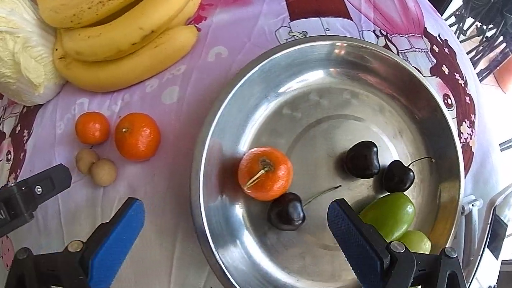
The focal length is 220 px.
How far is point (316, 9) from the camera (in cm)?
23.9
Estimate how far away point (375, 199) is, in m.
0.17
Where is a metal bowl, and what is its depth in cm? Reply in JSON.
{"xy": [316, 96], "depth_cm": 19.9}
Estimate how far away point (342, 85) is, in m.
0.20
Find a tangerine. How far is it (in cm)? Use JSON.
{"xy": [265, 170], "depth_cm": 15.1}
